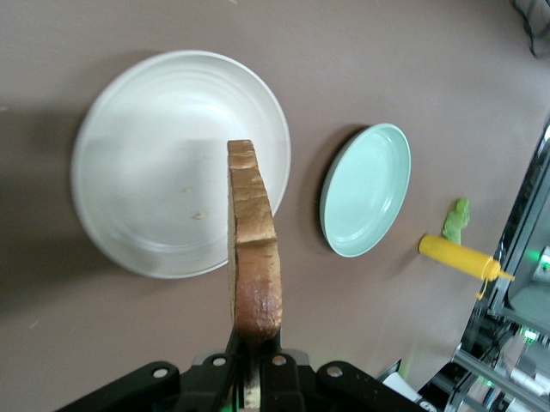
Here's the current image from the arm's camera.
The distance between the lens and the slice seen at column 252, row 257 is 129 millimeters.
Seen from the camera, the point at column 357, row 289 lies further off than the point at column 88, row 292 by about 333 millimeters.
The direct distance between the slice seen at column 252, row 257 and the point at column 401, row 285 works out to 709 millimeters.
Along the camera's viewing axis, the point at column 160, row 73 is 263 millimeters out.
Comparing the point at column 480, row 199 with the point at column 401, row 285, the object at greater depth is the point at column 480, row 199.
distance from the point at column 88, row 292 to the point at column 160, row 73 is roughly 195 millimeters
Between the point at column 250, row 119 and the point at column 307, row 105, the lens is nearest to the point at column 250, row 119.
